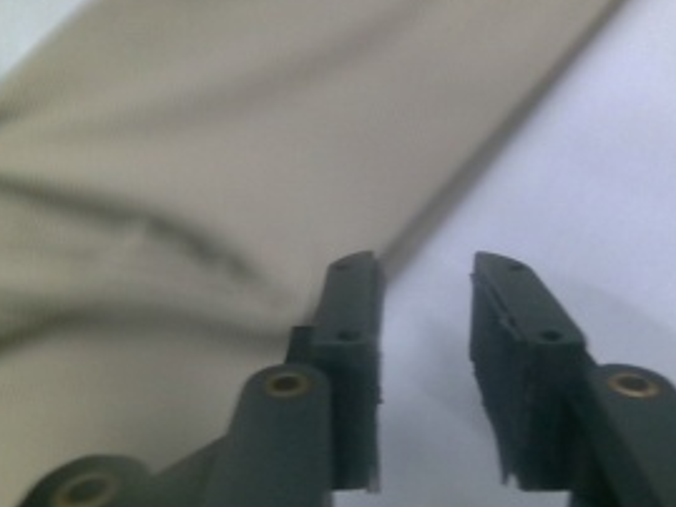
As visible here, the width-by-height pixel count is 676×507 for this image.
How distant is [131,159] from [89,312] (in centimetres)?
4.3

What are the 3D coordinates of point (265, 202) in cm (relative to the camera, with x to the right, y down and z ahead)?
(-1.8, -1.3, 13.7)

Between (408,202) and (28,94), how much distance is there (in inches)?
4.87

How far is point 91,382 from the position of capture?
12.0cm

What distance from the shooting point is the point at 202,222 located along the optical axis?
0.136 meters

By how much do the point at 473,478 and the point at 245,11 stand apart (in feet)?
0.483

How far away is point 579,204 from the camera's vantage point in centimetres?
13.2

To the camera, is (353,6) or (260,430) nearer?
(260,430)

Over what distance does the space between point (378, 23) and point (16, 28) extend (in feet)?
0.414

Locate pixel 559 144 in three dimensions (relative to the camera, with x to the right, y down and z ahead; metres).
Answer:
(0.058, -0.029, 0.139)

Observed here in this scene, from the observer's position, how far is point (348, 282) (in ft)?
0.295

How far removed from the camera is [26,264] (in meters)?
0.137

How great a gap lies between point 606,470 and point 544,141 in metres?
0.098

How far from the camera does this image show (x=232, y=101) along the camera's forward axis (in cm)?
15.7

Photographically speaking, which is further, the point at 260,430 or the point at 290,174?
the point at 290,174

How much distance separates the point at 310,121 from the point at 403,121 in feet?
0.087

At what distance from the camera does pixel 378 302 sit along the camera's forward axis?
0.088 meters

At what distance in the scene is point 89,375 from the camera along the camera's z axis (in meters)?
0.121

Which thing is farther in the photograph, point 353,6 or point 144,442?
point 353,6

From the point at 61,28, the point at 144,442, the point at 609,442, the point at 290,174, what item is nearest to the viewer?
the point at 609,442

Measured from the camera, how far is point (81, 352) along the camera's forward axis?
4.93 inches

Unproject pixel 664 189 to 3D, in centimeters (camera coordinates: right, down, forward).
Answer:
(8.1, -1.6, 13.0)

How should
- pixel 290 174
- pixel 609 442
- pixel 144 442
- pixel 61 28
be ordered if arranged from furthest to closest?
pixel 61 28 → pixel 290 174 → pixel 144 442 → pixel 609 442
